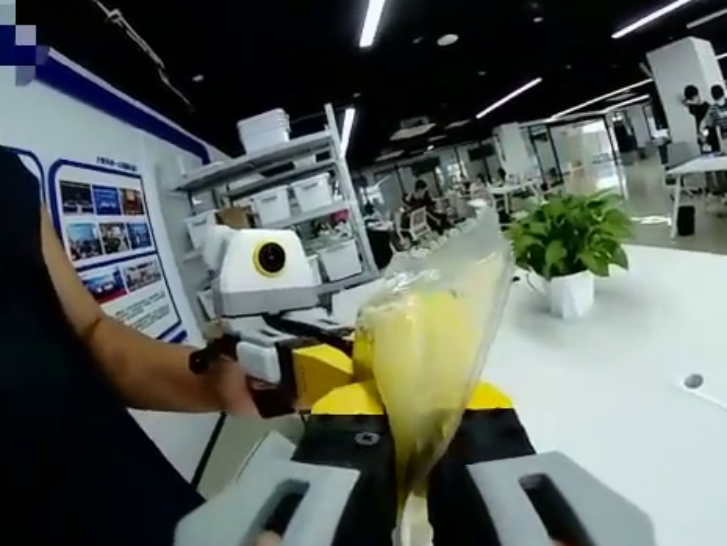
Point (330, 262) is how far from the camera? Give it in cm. 244.1 cm.
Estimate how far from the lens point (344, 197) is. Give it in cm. 239.3 cm.
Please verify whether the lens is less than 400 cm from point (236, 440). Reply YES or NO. YES.
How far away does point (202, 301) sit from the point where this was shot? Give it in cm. 247.8 cm.
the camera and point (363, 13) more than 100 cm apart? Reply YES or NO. YES.
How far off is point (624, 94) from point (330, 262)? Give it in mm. 5928 mm.
